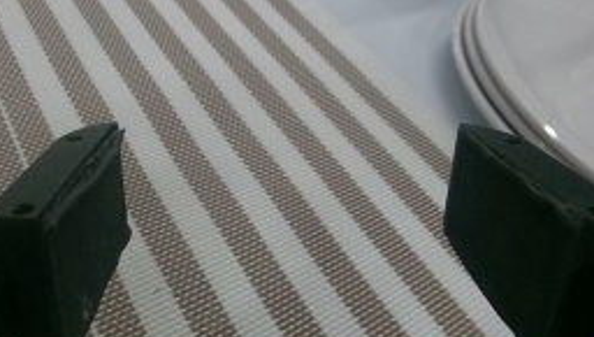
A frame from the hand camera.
Operator: Let me check the distance from the spot at (66, 247) to the spot at (274, 194). Answer in centimeters. No need to be exact.
Robot: It's about 11 centimetres.
Operator: How far away does the spot at (281, 194) sit from the point where this was shot in centimeters? No need to be exact.
Robot: Roughly 18 centimetres from the viewpoint.
Operator: The spot at (75, 177) or the spot at (332, 75), farther from camera?
Robot: The spot at (332, 75), by depth.
Operator: Give the depth of the spot at (442, 75) relative to the camera. Answer in centimeters. No need to be exact.
Robot: Somewhere near 25 centimetres.
